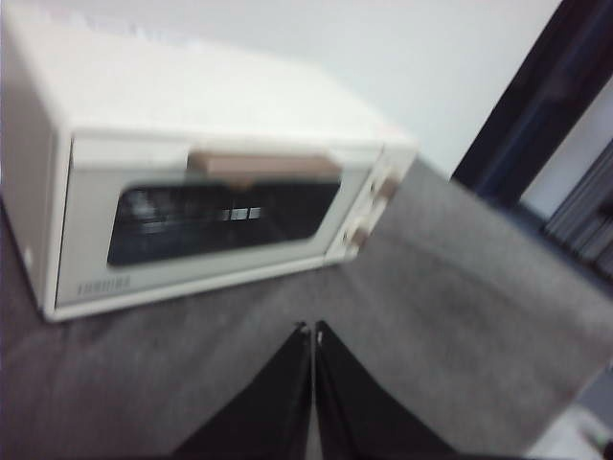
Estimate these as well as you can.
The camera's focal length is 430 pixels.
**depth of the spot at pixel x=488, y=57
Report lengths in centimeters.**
Roughly 142.2 centimetres

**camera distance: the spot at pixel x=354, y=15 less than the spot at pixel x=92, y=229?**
No

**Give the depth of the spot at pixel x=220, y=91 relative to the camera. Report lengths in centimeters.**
Roughly 37.4 centimetres

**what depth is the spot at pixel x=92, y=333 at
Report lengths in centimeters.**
Roughly 37.8 centimetres

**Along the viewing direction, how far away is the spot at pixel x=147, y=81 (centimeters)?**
Roughly 33.2 centimetres

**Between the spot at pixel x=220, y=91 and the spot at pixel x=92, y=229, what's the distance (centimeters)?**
Roughly 15.5 centimetres

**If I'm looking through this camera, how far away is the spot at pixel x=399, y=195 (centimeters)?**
Roughly 88.3 centimetres

